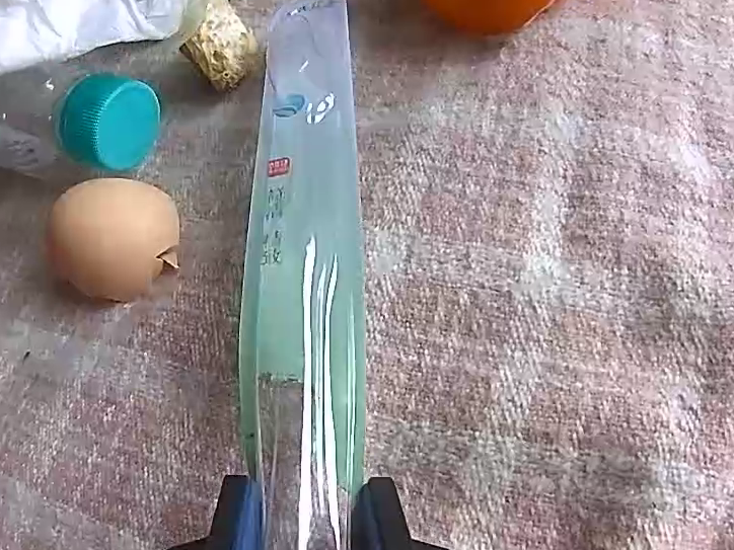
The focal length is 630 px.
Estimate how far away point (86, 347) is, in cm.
18.6
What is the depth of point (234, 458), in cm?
15.4
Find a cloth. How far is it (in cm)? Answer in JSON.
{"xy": [707, 369], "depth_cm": 12.7}
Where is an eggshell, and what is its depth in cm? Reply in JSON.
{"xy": [109, 232], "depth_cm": 18.0}
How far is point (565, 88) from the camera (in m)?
0.17
